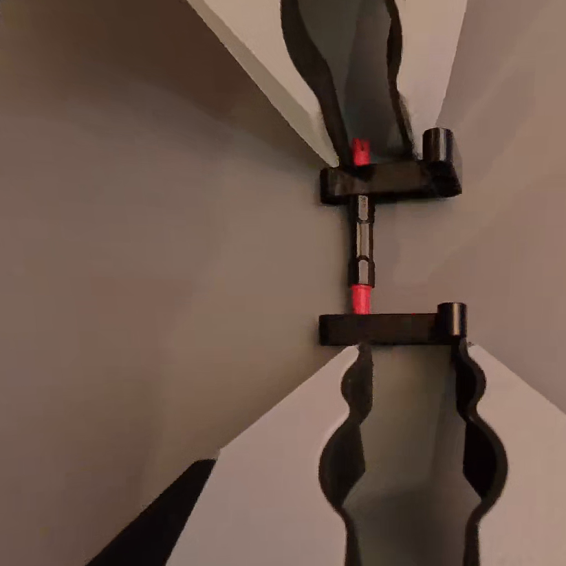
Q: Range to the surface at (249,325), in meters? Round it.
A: About 0.17 meters from the camera.
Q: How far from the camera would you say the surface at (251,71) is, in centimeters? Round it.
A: About 15 centimeters from the camera.
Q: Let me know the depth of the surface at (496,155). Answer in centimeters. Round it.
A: Roughly 15 centimeters from the viewpoint.
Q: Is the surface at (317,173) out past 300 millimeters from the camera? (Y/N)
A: N
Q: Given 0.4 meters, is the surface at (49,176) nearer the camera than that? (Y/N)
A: Y
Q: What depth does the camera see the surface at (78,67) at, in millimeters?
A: 201 millimeters, roughly.
